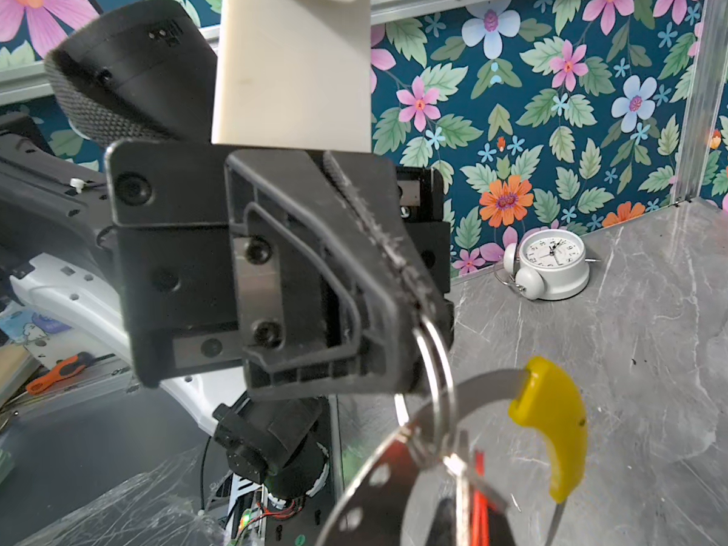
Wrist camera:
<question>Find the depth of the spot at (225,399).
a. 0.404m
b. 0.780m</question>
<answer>a</answer>
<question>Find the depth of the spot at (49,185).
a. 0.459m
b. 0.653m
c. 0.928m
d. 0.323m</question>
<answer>d</answer>
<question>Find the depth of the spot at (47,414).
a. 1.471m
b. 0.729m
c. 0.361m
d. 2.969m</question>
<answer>b</answer>
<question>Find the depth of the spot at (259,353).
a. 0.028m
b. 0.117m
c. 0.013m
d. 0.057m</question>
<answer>b</answer>
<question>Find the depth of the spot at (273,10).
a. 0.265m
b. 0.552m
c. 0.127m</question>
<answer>c</answer>
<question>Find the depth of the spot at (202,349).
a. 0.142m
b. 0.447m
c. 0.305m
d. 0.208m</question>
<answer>a</answer>
